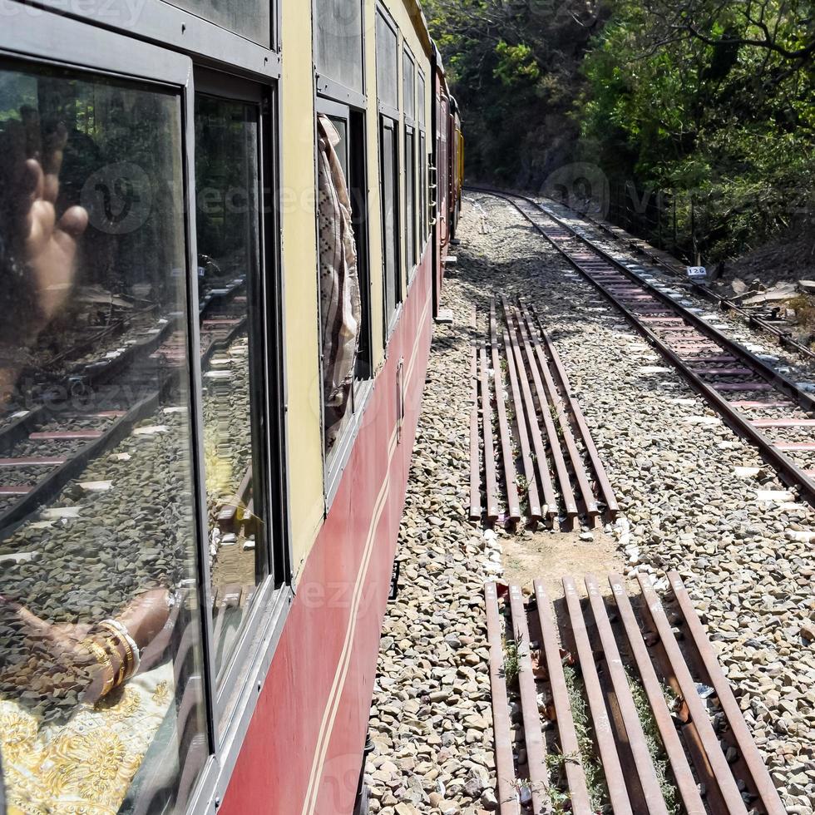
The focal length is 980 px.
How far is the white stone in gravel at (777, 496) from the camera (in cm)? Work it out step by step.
Edges: (756, 495), (794, 496)
Physical size: about 28.5 cm
Apparent size = sqrt((794 - 756)^2 + (496 - 495)^2) = 38 px
Depth = focal length * physical size / apparent size = 980 * 28.5 / 38 = 735.0 cm
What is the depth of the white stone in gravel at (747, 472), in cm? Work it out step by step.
Edges: (734, 472), (758, 472)
Physical size: about 20.0 cm
Apparent size = 758 - 734 = 24 px
Depth = focal length * physical size / apparent size = 980 * 20.0 / 24 = 816.7 cm
